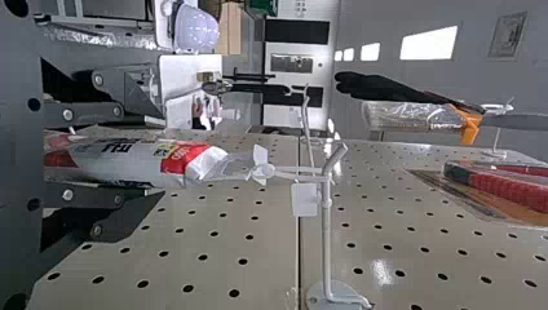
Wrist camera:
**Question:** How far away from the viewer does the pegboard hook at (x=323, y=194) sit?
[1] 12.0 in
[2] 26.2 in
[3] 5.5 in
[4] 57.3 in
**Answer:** [3] 5.5 in

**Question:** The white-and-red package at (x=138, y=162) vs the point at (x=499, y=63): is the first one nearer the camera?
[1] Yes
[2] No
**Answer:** [1] Yes

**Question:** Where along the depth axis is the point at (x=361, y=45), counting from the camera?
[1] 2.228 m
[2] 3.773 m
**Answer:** [2] 3.773 m

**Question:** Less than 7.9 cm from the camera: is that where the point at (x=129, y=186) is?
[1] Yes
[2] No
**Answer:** [2] No

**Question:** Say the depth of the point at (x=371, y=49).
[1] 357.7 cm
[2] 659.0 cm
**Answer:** [1] 357.7 cm

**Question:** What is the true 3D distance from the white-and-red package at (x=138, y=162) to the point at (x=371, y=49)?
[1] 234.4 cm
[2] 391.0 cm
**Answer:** [2] 391.0 cm

